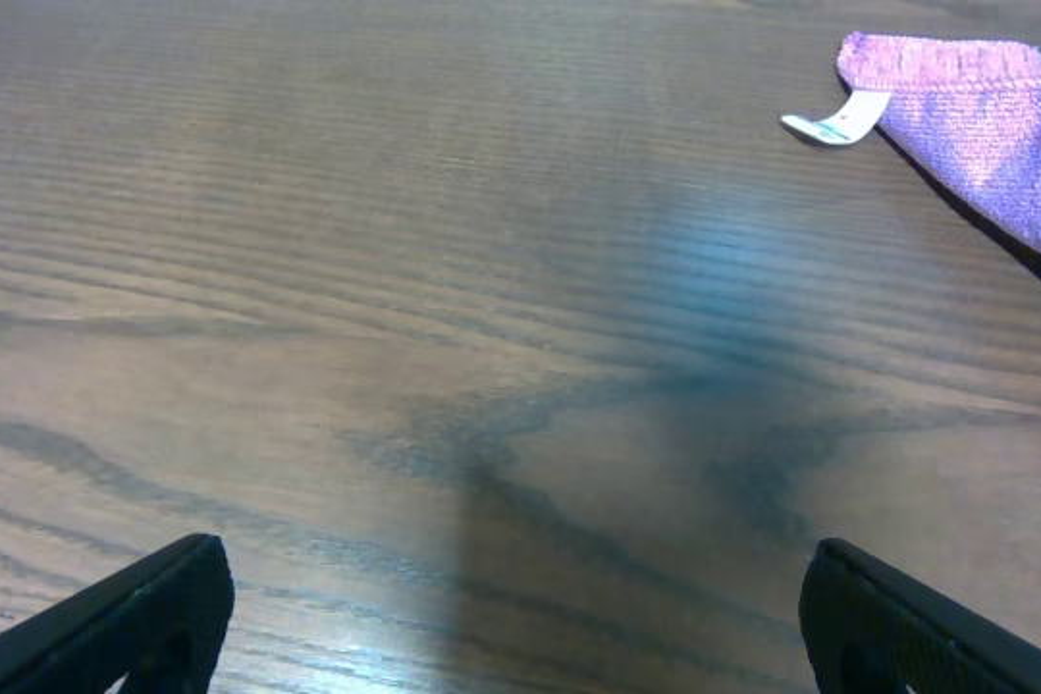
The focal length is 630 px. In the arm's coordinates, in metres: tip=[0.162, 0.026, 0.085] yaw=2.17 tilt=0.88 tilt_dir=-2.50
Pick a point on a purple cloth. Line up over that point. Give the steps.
Purple cloth: at (1003, 114)
Going straight down, the gripper lands at: (522, 600)
Error right in the picture: about 0.176 m
Error up in the picture: about 0.164 m
Picture right, in the arm's axes = (cos(yaw), sin(yaw)) = (cos(2.17), sin(2.17)) = (-0.564, 0.826)
Picture up, in the arm's axes = (-sin(yaw), cos(yaw)) = (-0.826, -0.564)
Move = error right * picture right + error up * picture up = 0.176 * (-0.564, 0.826) + 0.164 * (-0.826, -0.564) = (-0.235, 0.053) m
Target = tip + move = (0.162, 0.026) + (-0.235, 0.053) = (-0.073, 0.079) m
Distance to move = sqrt((-0.235)^2 + 0.053^2) = 0.241 m
Already lined up (within 0.02 m)? 0.241 >= 0.02, so no
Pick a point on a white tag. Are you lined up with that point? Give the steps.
White tag: at (841, 128)
Going straight down, the gripper lands at: (522, 600)
Error right in the picture: about 0.125 m
Error up in the picture: about 0.171 m
Picture right, in the arm's axes = (cos(yaw), sin(yaw)) = (cos(2.17), sin(2.17)) = (-0.564, 0.826)
Picture up, in the arm's axes = (-sin(yaw), cos(yaw)) = (-0.826, -0.564)
Move = error right * picture right + error up * picture up = 0.125 * (-0.564, 0.826) + 0.171 * (-0.826, -0.564) = (-0.212, 0.007) m
Target = tip + move = (0.162, 0.026) + (-0.212, 0.007) = (-0.050, 0.033) m
Distance to move = sqrt((-0.212)^2 + 0.007^2) = 0.212 m
Lined up (within 0.02 m)? 0.212 >= 0.02, so no
